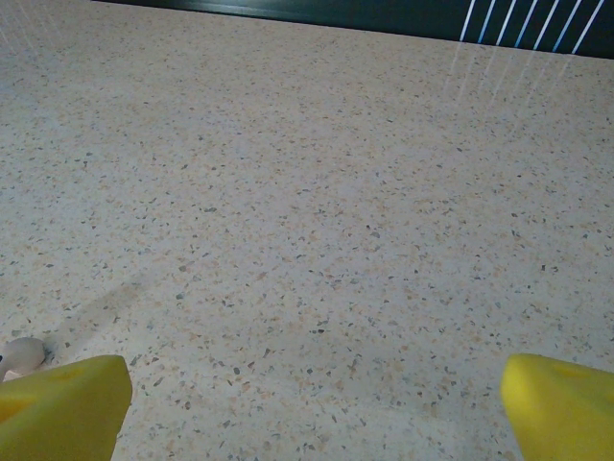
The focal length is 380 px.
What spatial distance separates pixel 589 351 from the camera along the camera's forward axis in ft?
0.585

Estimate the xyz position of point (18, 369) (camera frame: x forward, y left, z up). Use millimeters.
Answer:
(163, 127, -59)

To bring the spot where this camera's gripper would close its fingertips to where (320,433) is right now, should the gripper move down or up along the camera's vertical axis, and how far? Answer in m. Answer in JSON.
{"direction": "down", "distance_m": 0.047}

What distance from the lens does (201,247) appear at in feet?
0.702

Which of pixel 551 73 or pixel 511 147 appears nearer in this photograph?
pixel 511 147

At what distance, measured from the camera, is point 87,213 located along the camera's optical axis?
229 millimetres

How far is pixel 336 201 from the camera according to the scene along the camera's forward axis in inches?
9.39

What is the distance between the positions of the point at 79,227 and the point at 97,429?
0.174 meters

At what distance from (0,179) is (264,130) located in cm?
18.1

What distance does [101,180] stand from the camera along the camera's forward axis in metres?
0.248

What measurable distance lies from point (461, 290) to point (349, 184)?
0.317 feet

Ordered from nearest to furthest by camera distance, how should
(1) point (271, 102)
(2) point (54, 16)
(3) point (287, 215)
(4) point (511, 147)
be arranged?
(3) point (287, 215) < (4) point (511, 147) < (1) point (271, 102) < (2) point (54, 16)

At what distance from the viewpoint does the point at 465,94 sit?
32.2cm

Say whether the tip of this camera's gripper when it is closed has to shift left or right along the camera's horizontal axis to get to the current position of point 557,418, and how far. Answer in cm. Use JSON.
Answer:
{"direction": "right", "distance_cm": 4.8}

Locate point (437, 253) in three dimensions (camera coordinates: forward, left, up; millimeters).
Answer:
(214, -74, -11)

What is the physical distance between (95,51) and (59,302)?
0.286 m

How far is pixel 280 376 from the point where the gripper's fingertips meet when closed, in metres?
0.082

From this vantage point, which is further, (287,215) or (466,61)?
(466,61)

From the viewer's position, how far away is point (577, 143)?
28.1 centimetres

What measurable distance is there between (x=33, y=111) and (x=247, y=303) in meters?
0.254

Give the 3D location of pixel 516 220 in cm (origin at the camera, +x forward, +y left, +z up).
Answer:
(23.1, -12.9, 0.9)

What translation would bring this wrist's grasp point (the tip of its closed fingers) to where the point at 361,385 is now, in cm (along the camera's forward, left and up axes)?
(7.4, -2.2, -3.3)

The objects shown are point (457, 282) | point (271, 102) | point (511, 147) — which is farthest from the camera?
point (271, 102)

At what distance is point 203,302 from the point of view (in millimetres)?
192

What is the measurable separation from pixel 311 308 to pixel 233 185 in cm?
10.2

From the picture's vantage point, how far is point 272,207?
23.4 cm
